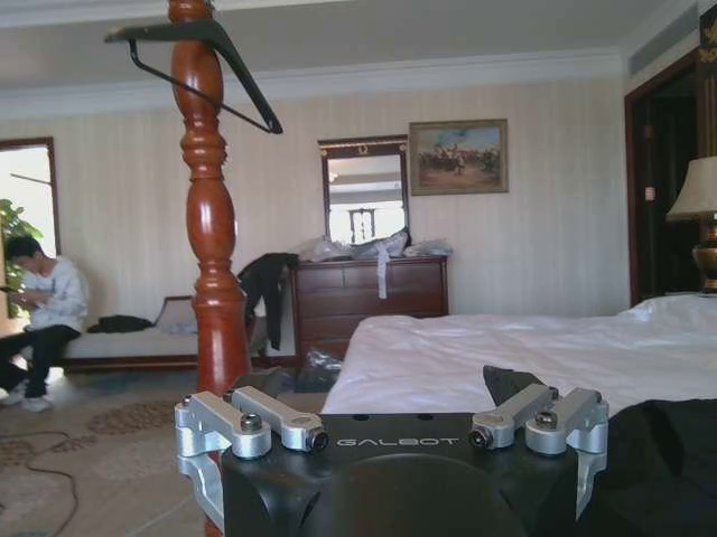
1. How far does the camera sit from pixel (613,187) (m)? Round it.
3.6
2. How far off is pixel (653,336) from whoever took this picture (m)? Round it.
1.2
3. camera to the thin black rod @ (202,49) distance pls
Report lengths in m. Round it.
0.7
